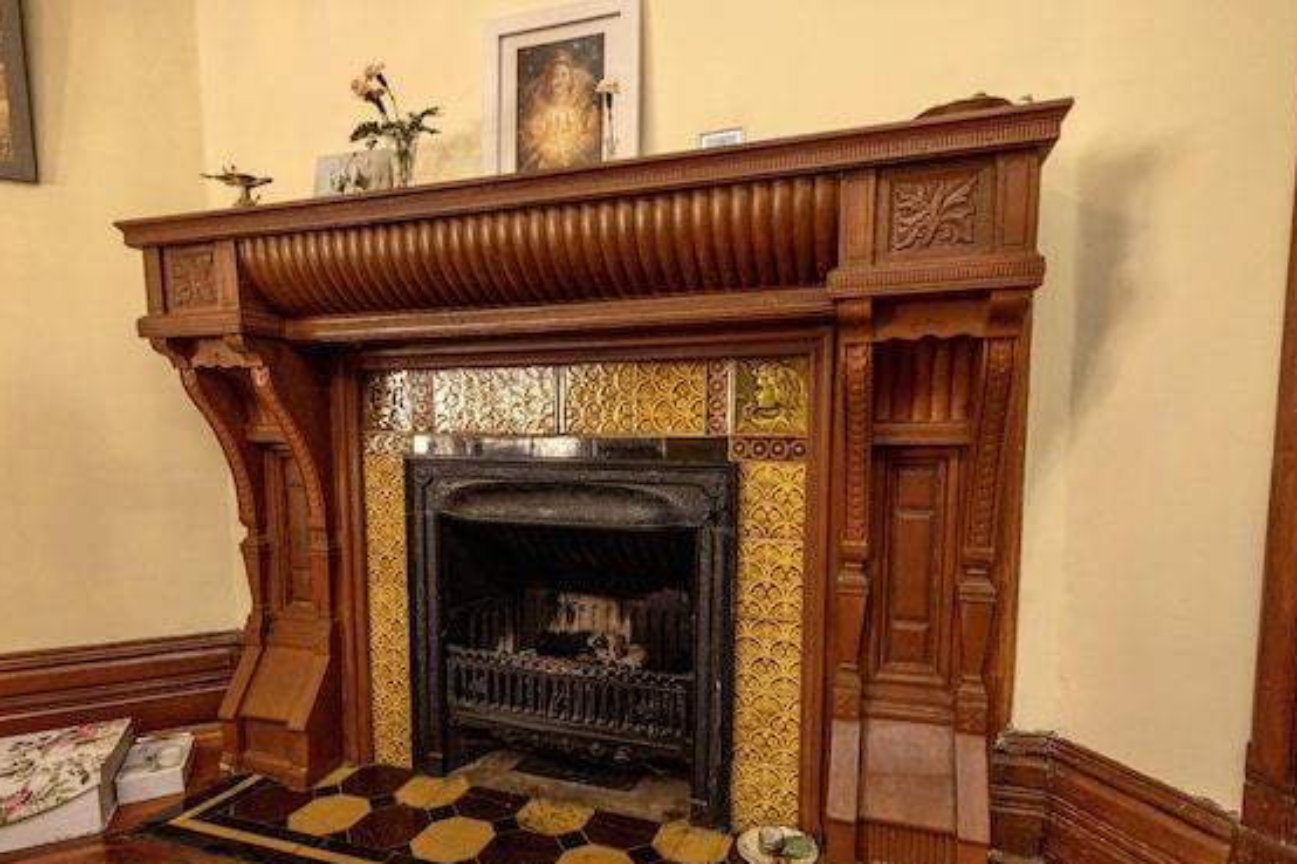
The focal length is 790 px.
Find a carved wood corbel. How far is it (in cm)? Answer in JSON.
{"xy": [270, 511], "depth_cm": 160.4}
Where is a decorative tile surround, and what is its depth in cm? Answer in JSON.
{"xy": [621, 410], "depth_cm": 138.0}
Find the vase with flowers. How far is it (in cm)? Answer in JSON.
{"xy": [389, 120], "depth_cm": 146.0}
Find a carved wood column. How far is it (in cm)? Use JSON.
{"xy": [923, 520], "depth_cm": 122.9}
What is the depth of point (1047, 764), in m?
1.21
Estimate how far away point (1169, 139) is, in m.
1.05
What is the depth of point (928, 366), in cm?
114.2
